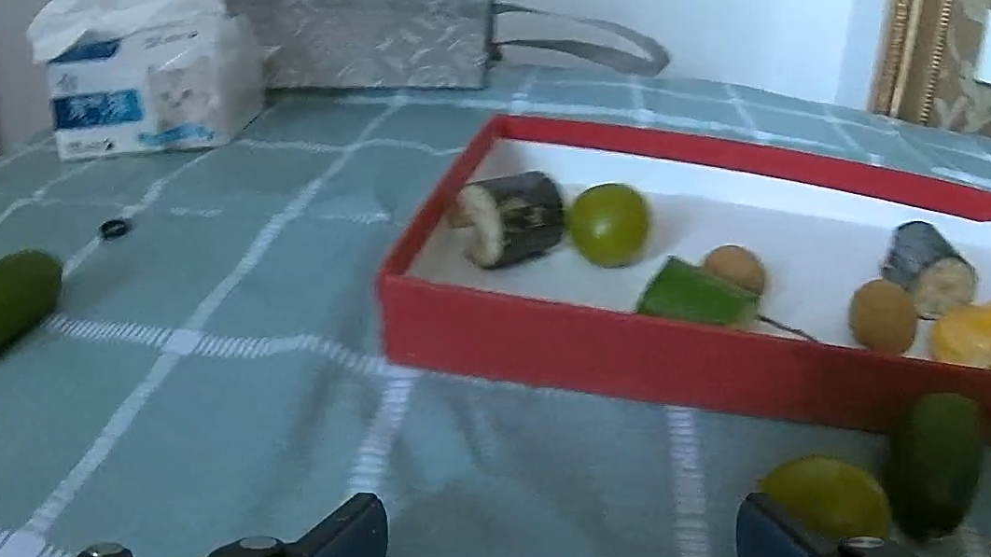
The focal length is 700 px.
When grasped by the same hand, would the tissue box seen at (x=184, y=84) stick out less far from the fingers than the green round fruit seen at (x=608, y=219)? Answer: No.
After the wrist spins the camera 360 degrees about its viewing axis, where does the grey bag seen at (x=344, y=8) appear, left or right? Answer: Left.
